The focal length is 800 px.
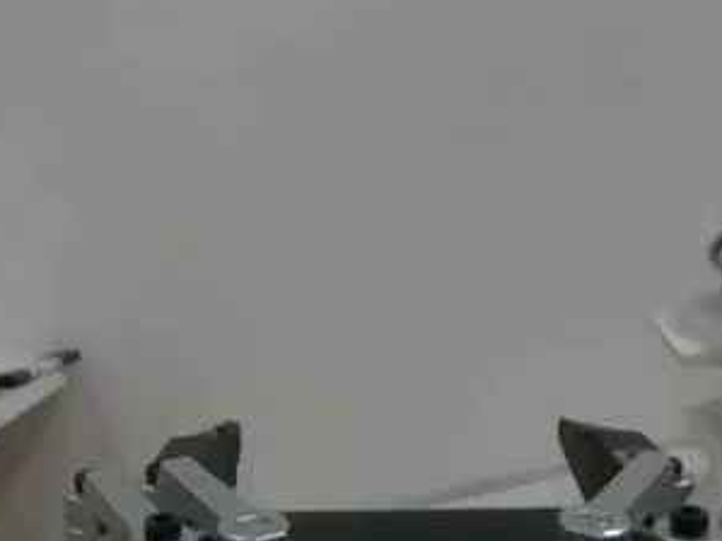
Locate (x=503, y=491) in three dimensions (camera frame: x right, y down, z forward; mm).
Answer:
(127, 196, 711)

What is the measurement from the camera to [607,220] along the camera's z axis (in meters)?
0.69

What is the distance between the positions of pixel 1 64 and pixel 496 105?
1.485ft

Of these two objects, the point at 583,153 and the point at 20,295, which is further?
the point at 20,295

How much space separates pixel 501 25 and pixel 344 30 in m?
0.14

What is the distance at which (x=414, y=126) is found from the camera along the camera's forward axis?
27.23 inches

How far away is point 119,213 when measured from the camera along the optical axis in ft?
2.40

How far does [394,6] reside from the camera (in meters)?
0.68

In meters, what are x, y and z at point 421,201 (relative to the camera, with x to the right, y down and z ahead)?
(0.053, -0.061, 0.700)

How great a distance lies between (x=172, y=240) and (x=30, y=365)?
0.18m

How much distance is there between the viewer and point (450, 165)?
0.69m

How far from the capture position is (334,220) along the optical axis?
2.331ft

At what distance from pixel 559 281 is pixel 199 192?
1.087 ft

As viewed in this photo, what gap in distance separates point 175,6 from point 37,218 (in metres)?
0.23

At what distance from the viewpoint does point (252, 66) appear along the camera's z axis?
0.70 meters

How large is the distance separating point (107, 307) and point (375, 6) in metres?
0.37

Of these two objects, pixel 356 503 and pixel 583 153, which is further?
pixel 356 503

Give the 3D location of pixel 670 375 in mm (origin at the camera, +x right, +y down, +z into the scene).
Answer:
(273, 92, 702)

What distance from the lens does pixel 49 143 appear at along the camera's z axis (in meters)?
0.73

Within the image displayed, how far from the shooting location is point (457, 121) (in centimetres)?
68.7
